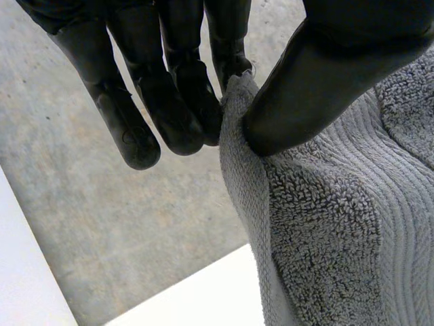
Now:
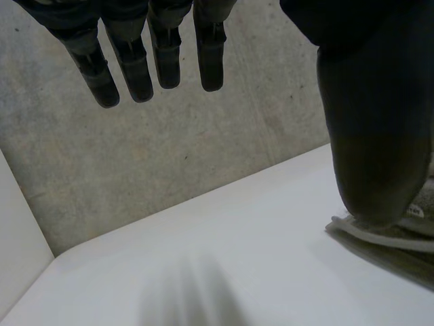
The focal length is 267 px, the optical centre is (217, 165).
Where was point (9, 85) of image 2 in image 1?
[39, 169]
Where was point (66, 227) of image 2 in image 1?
[96, 304]
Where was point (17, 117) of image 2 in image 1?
[47, 198]
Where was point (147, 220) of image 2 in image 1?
[178, 287]
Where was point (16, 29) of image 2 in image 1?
[47, 117]
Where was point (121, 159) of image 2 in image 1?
[148, 227]
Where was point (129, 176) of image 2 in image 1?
[156, 244]
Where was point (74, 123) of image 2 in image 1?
[101, 198]
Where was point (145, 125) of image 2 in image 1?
[168, 192]
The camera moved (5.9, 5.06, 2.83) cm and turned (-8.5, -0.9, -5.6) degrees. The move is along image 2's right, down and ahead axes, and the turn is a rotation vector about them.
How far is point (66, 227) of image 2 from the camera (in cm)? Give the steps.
Match in image 1: (96, 304)
Lens distortion: small
Without the rotation = (96, 304) rotated by (8.5, 0.9, 5.6) degrees = (98, 245)
Parallax in x = 98 − 66 = 32 px
Pixels from centre = 98 − 217 = -119 px
Depth = (focal length × move right − pixels from centre × move ahead) ÷ parallax = (267 × 5.9 − (-119) × 2.83) ÷ 32 = (1575.3 − (-336.77)) ÷ 32 = 1912.07 ÷ 32 = 59.8 cm
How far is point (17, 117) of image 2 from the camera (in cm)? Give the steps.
Match in image 1: (47, 198)
Lens distortion: small
Without the rotation = (47, 198) rotated by (8.5, 0.9, 5.6) degrees = (53, 142)
Parallax in x = 53 − 17 = 36 px
Pixels from centre = 53 − 217 = -164 px
Depth = (focal length × move right − pixels from centre × move ahead) ÷ parallax = (267 × 5.9 − (-164) × 2.83) ÷ 36 = (1575.3 − (-464.12)) ÷ 36 = 2039.42 ÷ 36 = 56.7 cm
